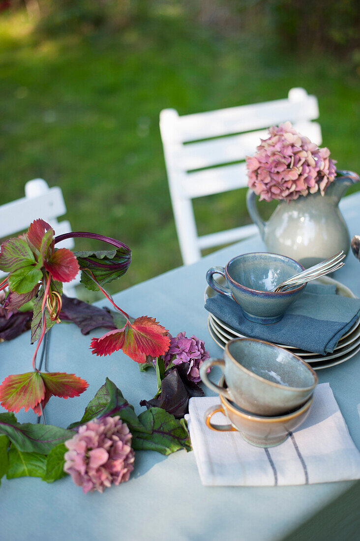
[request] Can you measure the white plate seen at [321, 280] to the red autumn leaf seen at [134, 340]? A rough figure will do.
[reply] 0.34 m
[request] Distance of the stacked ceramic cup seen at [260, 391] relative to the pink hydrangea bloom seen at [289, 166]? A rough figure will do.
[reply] 0.40 m
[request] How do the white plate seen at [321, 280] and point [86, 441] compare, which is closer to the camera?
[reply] point [86, 441]
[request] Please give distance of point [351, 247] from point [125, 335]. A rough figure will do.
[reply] 0.42 m
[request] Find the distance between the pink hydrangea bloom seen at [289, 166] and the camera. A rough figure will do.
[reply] 1.07 m
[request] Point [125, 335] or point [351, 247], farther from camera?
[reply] point [351, 247]
